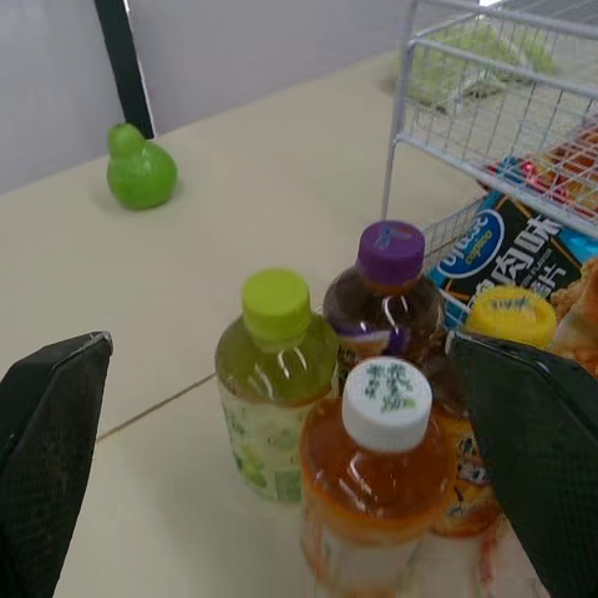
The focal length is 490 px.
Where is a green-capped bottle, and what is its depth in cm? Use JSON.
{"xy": [277, 351], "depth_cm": 21.4}
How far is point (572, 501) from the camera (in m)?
0.067
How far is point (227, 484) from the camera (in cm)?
31.1
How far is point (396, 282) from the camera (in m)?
0.218
